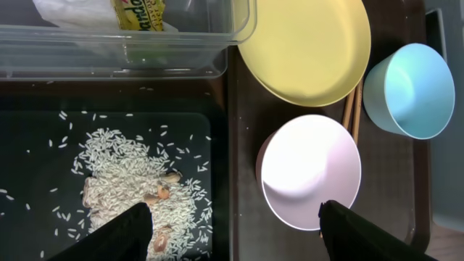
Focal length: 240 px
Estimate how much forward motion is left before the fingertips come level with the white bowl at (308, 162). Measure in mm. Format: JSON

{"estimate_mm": 173}

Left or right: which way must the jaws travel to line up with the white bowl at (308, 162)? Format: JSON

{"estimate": "right"}

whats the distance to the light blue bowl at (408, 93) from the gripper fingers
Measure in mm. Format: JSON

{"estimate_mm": 358}

